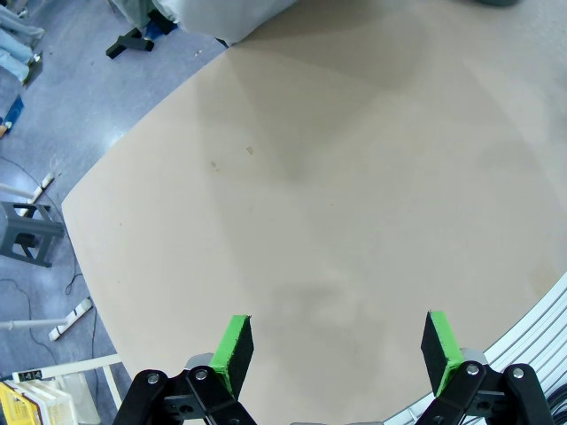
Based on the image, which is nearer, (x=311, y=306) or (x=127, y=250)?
(x=311, y=306)

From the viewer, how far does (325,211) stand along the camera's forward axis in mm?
403

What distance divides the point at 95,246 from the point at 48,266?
1684 millimetres

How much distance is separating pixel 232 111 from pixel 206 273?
0.790 ft

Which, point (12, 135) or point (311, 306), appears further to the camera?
point (12, 135)

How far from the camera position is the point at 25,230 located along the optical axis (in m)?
1.421

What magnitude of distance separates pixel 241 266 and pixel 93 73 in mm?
2208

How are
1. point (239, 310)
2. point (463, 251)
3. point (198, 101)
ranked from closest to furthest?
point (463, 251) < point (239, 310) < point (198, 101)

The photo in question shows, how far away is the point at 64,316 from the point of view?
1.600 meters

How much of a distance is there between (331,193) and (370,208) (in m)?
0.053

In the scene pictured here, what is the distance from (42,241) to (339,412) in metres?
1.982

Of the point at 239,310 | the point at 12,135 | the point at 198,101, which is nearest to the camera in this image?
the point at 239,310

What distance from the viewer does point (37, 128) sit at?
194.6 centimetres

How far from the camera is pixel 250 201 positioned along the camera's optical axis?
43.1 centimetres

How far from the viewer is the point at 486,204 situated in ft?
1.148

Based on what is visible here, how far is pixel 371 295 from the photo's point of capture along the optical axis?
1.222 feet

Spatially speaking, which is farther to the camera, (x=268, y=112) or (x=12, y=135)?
(x=12, y=135)

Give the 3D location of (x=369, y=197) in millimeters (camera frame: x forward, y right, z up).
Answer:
(391, 109, 24)

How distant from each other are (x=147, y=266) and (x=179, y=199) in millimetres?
115

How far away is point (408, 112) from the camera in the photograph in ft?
1.288

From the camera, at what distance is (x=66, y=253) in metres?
1.652

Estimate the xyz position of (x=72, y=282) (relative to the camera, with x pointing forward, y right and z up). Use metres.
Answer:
(1.611, -1.270, -0.393)

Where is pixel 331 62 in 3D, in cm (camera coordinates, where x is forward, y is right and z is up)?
(43.2, 7.2, 22.8)
